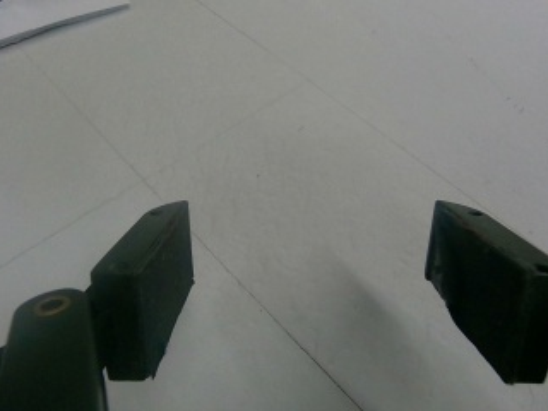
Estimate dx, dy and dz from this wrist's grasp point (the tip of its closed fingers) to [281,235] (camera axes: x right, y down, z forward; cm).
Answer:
(-0.7, 0.2, 2.0)

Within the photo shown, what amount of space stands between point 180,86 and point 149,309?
122 millimetres

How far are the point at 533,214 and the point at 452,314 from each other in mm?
92

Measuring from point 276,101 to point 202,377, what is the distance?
11.6 centimetres

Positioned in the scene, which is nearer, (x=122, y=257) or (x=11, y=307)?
(x=122, y=257)

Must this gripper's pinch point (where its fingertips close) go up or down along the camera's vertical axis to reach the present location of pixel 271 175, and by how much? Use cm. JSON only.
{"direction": "up", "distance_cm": 2.0}

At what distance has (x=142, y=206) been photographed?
0.13 m

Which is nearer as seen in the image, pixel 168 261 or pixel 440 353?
pixel 168 261

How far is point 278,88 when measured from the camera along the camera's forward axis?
0.564ft

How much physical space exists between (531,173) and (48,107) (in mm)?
208

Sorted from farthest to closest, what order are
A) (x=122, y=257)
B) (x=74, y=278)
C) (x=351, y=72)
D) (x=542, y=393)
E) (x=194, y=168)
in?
1. (x=351, y=72)
2. (x=194, y=168)
3. (x=74, y=278)
4. (x=542, y=393)
5. (x=122, y=257)

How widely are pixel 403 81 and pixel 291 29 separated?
0.212 ft

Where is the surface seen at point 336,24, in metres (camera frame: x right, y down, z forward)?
(0.035, -0.100, 0.205)

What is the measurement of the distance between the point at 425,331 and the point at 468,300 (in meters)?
0.04

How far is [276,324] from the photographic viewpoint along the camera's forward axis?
115 mm

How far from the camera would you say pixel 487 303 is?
7.6 cm

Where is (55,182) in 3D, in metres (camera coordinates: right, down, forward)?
(-0.078, -0.008, 0.133)

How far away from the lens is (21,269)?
0.12 m

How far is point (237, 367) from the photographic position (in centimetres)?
10.8

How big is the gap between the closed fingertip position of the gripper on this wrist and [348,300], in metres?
0.03

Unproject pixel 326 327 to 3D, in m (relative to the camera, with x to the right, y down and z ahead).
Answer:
(0.016, 0.039, 0.117)

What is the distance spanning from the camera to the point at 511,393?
111 millimetres

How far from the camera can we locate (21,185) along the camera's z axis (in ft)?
0.43

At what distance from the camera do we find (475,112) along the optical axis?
18.0cm

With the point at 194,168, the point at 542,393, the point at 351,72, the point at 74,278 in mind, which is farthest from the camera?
the point at 351,72

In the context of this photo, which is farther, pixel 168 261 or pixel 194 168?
pixel 194 168

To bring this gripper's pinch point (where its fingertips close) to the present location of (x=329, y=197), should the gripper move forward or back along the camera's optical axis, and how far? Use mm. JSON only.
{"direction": "forward", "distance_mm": 31}
